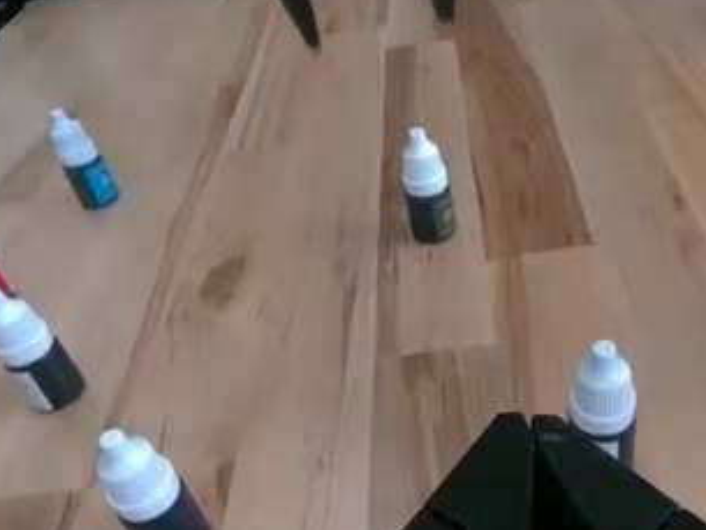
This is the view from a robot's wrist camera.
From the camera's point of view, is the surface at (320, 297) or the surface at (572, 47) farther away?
The surface at (572, 47).
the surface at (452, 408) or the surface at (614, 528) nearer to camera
The surface at (614, 528).
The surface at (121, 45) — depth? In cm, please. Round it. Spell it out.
Fifty-eight centimetres.
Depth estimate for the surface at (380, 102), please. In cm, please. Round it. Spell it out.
Forty-three centimetres.
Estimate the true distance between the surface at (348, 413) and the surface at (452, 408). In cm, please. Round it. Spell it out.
Three centimetres.
